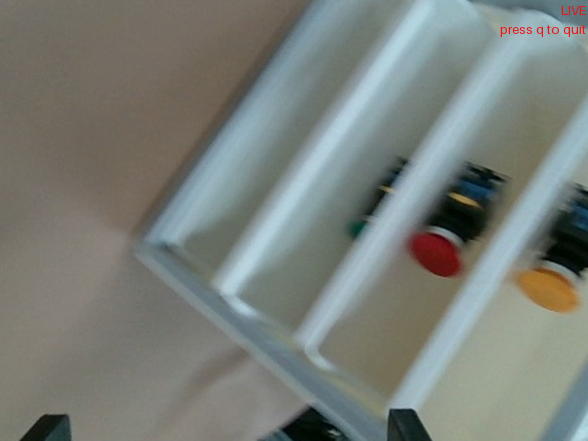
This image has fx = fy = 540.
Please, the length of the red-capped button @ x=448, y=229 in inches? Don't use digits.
Three inches
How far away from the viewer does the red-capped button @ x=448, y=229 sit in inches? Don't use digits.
Fourteen inches
